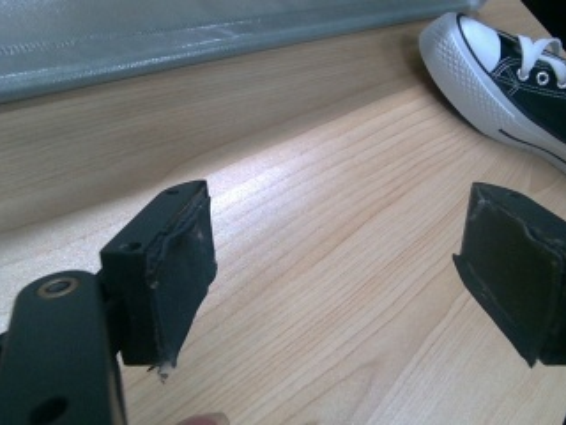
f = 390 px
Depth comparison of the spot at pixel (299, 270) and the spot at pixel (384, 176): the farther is the spot at pixel (384, 176).
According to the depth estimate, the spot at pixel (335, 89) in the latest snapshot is 0.25 meters from the camera.
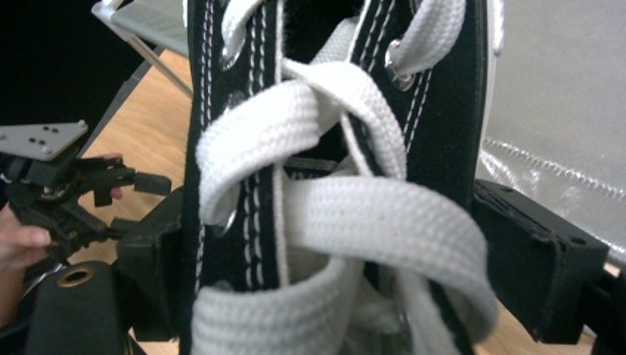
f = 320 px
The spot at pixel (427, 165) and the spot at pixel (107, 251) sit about 0.49 meters from each other.
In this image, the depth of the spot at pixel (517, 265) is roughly 0.07 meters.
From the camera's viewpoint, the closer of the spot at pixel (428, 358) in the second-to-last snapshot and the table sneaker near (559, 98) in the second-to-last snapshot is the spot at pixel (428, 358) in the second-to-last snapshot.
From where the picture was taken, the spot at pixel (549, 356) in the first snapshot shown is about 0.07 meters away.
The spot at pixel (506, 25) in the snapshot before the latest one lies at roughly 0.42 meters from the camera.
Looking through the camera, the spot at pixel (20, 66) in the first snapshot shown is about 0.18 meters away.
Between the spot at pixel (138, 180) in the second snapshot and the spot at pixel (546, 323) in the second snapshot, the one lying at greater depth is the spot at pixel (138, 180) in the second snapshot.
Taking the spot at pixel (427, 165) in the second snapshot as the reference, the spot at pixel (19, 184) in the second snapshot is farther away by 0.21 meters.
